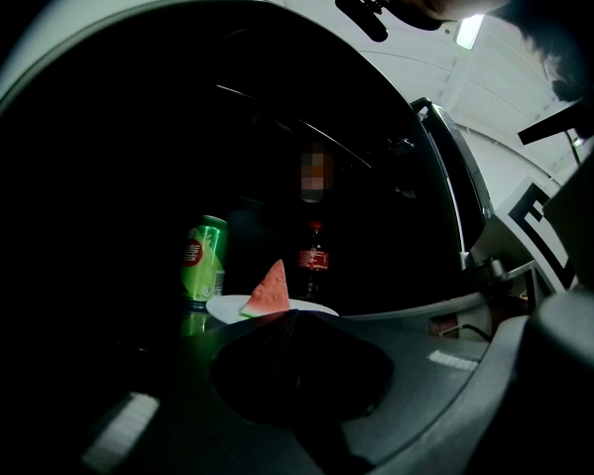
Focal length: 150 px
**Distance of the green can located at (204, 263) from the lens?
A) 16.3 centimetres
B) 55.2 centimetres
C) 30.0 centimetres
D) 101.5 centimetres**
A)

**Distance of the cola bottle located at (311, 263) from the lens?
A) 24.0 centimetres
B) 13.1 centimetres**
A)

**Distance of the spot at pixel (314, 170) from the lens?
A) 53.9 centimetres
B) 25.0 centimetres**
B)

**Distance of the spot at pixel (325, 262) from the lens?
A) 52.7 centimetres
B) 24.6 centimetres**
B)

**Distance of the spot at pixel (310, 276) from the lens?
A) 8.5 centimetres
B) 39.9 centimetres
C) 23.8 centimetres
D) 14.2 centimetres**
C)

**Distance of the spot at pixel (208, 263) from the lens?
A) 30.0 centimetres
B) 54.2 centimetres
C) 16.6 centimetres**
C)

